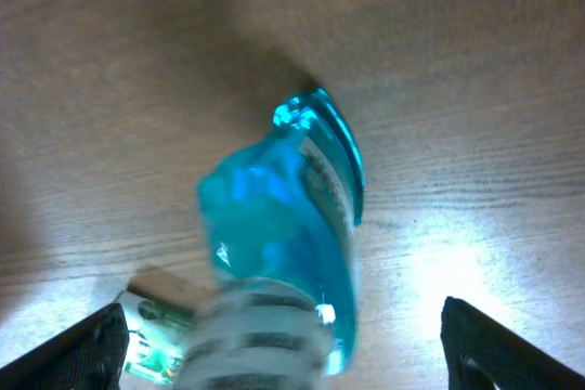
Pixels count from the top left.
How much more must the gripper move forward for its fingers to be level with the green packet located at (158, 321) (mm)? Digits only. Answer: 120
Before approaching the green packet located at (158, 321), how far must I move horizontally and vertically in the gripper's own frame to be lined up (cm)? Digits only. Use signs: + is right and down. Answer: (-8.3, 11.8)
